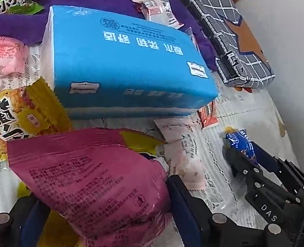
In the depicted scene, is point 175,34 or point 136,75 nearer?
point 136,75

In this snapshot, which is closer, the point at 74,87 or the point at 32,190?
the point at 32,190

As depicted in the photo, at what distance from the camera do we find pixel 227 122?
0.282m

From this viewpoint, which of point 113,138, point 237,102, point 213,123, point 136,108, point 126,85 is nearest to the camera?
point 113,138

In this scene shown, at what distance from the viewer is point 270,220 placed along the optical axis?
15.1cm

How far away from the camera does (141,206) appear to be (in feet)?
0.302

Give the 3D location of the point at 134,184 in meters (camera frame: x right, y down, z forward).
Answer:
(-0.008, 0.029, 0.095)

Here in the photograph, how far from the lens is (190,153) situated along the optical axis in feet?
0.613

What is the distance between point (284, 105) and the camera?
55.2 centimetres

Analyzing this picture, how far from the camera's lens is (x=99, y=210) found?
8.2 cm

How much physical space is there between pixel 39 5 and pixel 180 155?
23.8cm

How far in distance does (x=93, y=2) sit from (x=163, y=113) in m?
0.195

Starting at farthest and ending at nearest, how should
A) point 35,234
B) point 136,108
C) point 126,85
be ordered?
point 136,108
point 126,85
point 35,234

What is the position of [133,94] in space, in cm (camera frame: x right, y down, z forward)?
(-1.4, -2.1, 14.7)

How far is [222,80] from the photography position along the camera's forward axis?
334 mm

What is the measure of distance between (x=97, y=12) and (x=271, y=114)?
0.415 m

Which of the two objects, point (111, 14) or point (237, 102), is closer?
point (111, 14)

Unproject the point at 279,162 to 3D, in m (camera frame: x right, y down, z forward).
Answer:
(0.175, 0.050, 0.233)

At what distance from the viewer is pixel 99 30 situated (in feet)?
0.449

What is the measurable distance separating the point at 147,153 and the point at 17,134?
3.21 inches

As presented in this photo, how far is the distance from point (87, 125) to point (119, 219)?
0.097m

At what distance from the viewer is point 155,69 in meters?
0.152

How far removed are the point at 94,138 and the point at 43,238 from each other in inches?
3.07
